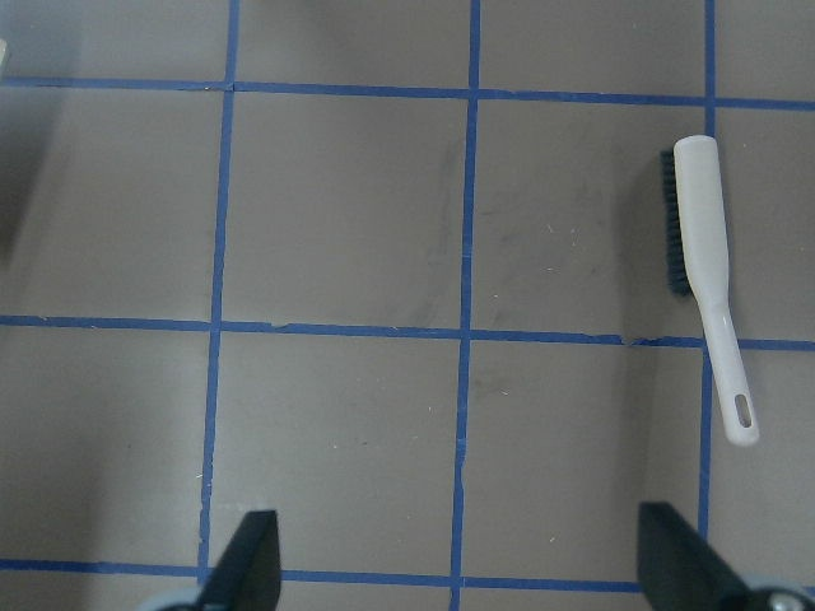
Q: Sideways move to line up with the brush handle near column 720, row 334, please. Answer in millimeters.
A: Should be 251 millimeters to the right.
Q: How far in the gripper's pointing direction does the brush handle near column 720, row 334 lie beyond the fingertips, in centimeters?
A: Roughly 35 centimeters ahead of the tips.
